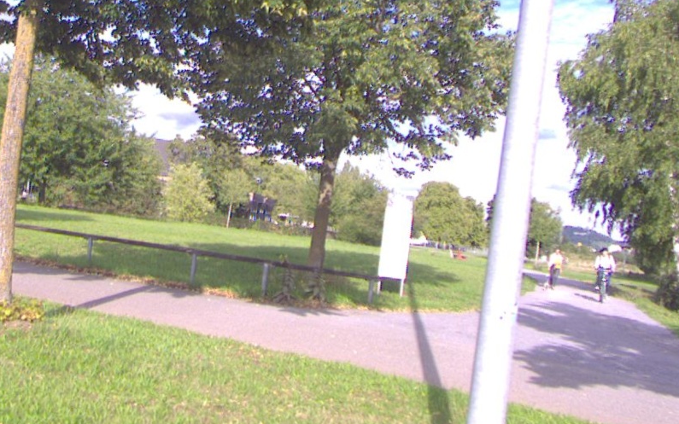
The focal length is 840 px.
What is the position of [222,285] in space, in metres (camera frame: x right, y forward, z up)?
(-1.99, 14.26, -1.20)

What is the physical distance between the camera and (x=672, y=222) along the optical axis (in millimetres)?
32449

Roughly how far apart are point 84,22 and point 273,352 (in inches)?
171

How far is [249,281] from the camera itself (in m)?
15.6

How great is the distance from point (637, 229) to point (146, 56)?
1148 inches

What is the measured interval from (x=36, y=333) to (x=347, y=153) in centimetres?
953

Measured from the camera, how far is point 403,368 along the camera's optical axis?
378 inches

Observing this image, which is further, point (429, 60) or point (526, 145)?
point (429, 60)

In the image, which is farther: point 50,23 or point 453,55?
point 453,55

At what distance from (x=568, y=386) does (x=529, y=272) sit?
558 cm

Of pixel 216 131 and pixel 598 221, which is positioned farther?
pixel 598 221

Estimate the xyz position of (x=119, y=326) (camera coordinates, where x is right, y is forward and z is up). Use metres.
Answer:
(-2.46, 9.18, -1.24)

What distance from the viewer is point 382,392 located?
26.8 ft

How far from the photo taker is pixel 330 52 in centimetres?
1454

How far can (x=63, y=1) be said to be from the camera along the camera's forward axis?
9.04m

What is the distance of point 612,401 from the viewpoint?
951 cm

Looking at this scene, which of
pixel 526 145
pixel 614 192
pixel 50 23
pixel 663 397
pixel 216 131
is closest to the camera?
pixel 526 145

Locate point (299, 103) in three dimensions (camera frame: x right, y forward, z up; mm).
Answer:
(-813, 16573, 2027)

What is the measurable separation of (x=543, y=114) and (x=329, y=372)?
174 inches

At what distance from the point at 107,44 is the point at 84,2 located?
89 centimetres

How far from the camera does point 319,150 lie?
14.5 m

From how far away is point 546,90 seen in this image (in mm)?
4772

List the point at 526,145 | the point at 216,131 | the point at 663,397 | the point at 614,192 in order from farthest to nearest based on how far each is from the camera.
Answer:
the point at 614,192 > the point at 216,131 > the point at 663,397 > the point at 526,145
